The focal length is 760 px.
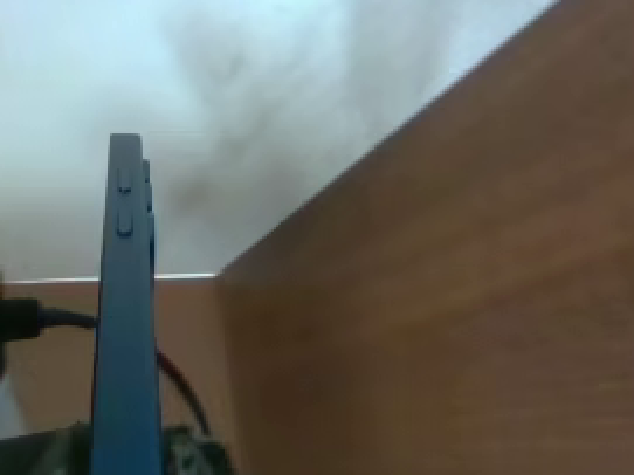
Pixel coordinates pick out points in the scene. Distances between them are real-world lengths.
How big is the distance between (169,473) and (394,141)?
1.908 feet

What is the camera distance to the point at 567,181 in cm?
49.2

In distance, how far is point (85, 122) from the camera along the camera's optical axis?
0.540 m

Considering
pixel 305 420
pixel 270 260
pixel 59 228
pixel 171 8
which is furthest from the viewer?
pixel 270 260

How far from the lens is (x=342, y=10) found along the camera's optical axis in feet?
1.534

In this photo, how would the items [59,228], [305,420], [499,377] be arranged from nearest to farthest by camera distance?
1. [499,377]
2. [59,228]
3. [305,420]

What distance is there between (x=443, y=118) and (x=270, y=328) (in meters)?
0.366

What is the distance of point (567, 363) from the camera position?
49.3cm

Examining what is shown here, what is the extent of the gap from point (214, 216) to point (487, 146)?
332mm

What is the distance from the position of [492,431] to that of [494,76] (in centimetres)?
23.8

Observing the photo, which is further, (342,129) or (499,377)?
(342,129)

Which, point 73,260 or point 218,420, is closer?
point 73,260

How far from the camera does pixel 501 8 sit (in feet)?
1.628

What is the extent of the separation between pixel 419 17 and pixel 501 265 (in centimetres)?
17.2

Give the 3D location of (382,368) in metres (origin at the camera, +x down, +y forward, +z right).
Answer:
(0.108, 0.667, 0.050)

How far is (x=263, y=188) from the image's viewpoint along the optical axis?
731mm

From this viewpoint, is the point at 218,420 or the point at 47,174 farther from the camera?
the point at 218,420

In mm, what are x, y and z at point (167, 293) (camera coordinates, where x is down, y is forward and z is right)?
(75, 1003, -200)

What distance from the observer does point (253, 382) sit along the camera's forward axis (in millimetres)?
911

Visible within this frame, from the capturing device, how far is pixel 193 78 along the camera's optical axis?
513 mm

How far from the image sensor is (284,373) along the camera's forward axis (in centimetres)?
83.9

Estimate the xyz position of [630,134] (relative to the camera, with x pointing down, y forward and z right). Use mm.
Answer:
(-56, 452, 164)

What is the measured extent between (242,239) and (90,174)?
10.91 inches
